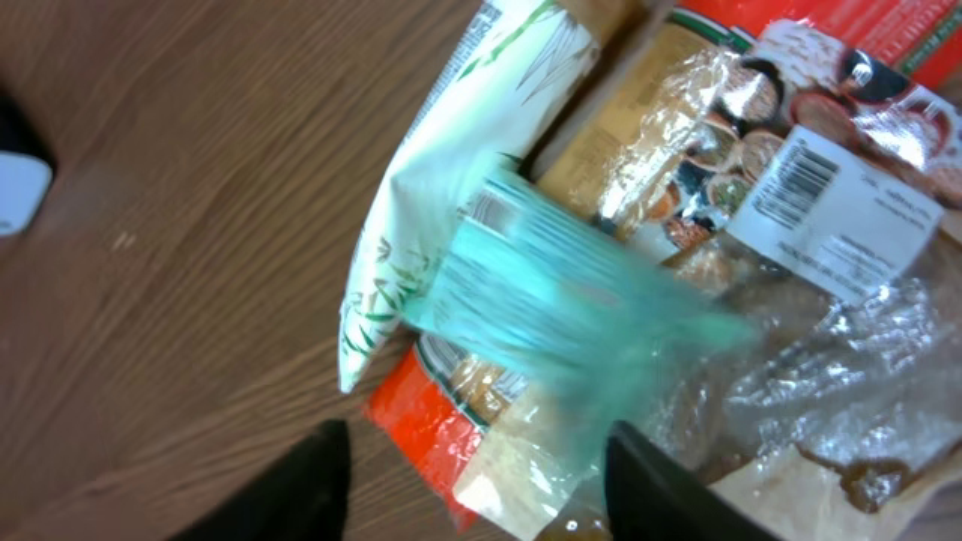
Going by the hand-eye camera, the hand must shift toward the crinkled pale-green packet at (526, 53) up.
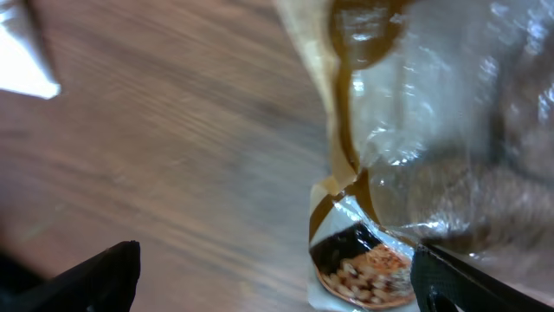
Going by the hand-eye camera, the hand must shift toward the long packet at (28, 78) up.
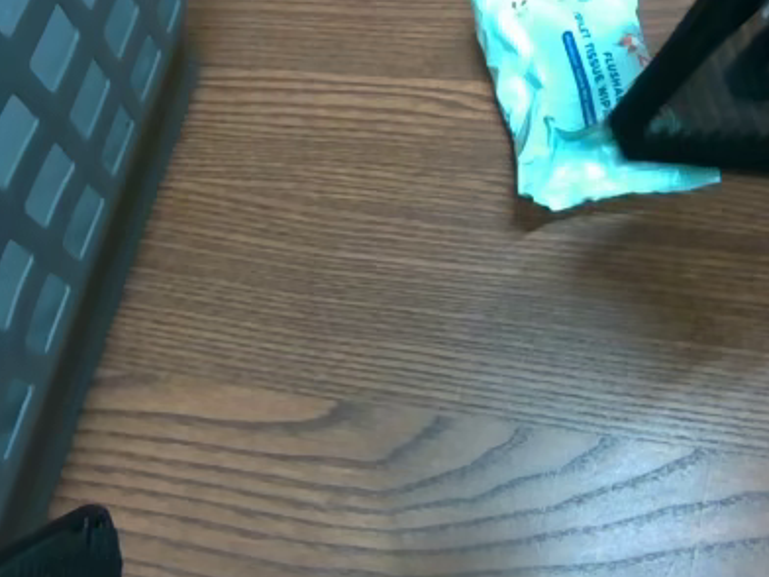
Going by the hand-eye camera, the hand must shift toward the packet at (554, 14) up.
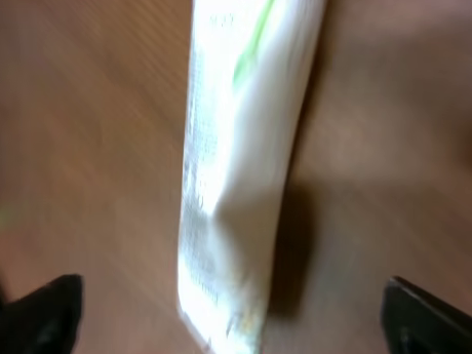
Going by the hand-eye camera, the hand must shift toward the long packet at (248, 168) up.
